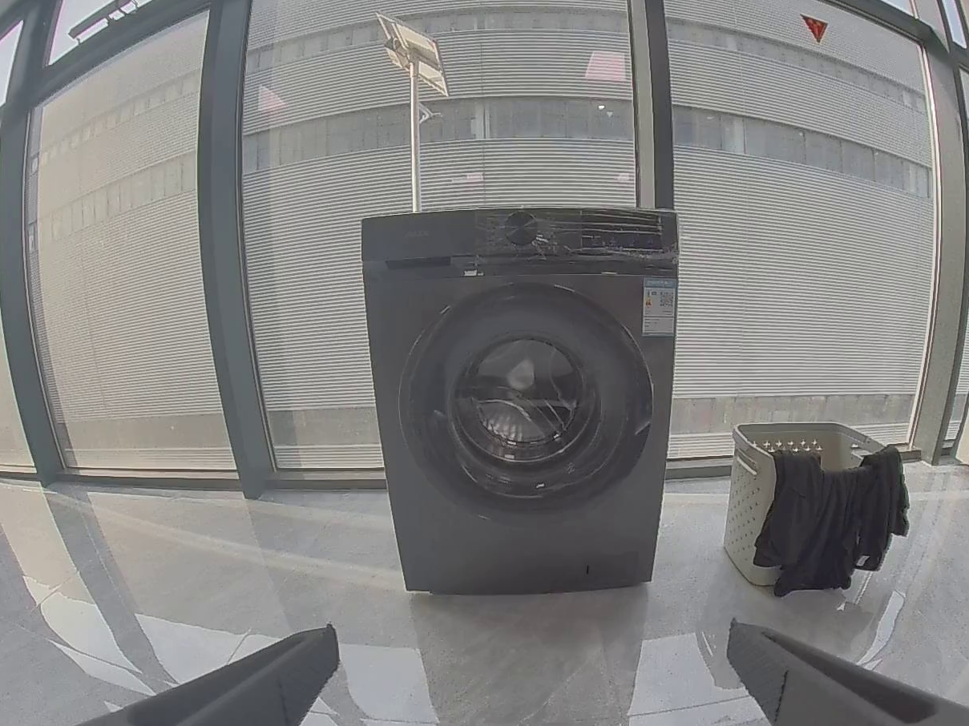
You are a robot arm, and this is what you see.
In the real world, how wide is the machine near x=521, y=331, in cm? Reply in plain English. The span of the machine near x=521, y=331 from edge to edge is 57.7cm.
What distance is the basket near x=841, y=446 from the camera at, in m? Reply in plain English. From the lens, the basket near x=841, y=446 is about 0.986m away.
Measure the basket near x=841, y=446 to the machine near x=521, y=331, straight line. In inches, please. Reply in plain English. The basket near x=841, y=446 and the machine near x=521, y=331 are 37.4in apart.
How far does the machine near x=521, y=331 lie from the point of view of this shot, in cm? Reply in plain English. The camera sees the machine near x=521, y=331 at a depth of 75.5cm.
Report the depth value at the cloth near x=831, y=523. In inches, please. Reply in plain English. Along the camera's viewing axis, the cloth near x=831, y=523 is 31.2in out.
